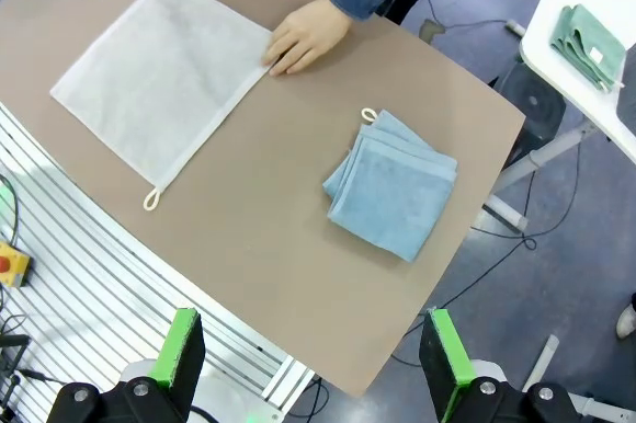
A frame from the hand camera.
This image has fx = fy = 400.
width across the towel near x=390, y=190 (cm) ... 17
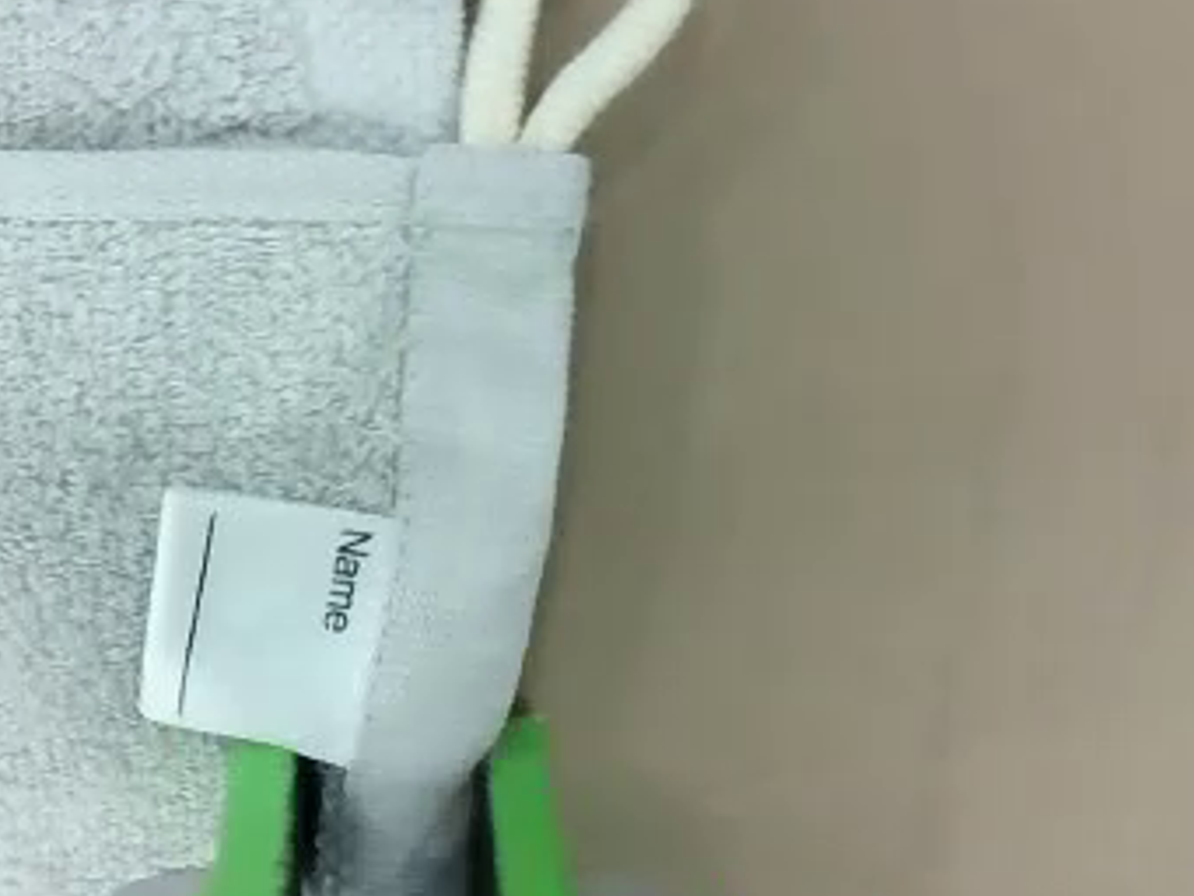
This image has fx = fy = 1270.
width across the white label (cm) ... 3
